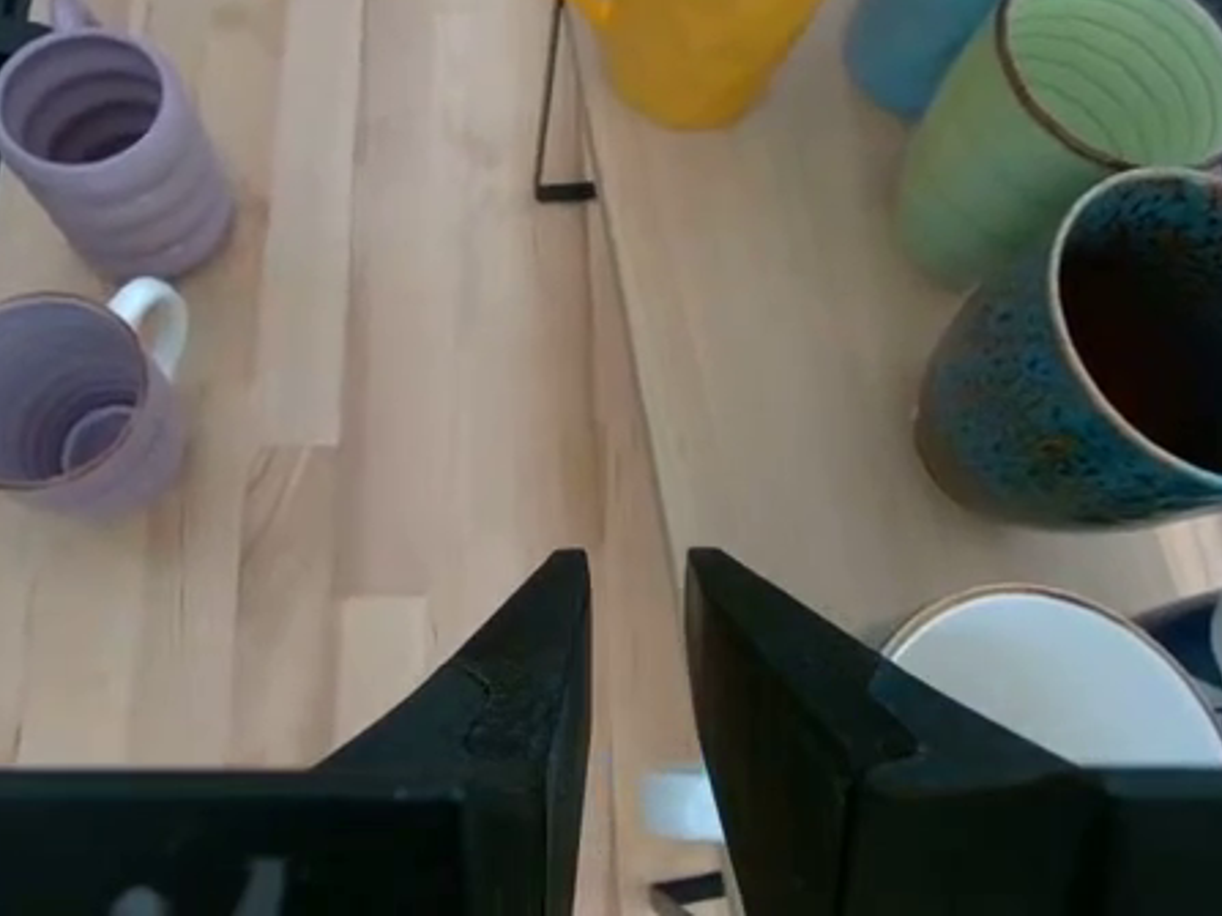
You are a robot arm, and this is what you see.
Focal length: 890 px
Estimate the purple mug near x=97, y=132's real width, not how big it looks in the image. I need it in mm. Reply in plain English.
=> The purple mug near x=97, y=132 measures 84 mm across.
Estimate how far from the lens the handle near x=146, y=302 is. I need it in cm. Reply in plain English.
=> The z-distance from the camera to the handle near x=146, y=302 is 39 cm.
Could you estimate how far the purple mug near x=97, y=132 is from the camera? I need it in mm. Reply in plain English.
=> In camera coordinates, the purple mug near x=97, y=132 has a depth of 446 mm.
